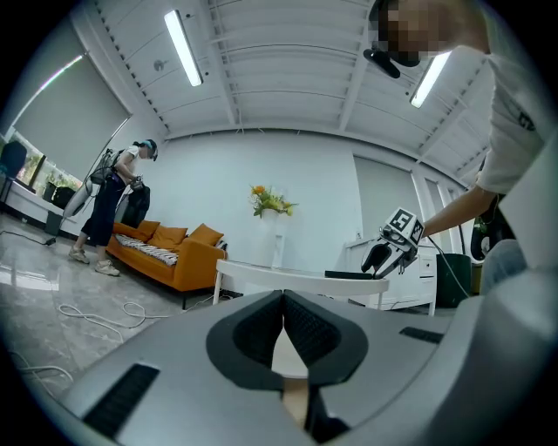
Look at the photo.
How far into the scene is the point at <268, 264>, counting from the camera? Around 50 cm.
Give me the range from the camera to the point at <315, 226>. It's roughly 157 cm from the lens.
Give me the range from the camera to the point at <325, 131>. Approximately 196 cm.
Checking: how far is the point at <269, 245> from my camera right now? 52 cm, roughly.
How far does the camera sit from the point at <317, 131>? I'd estimate 213 cm.
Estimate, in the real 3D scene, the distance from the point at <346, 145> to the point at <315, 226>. approx 169 cm
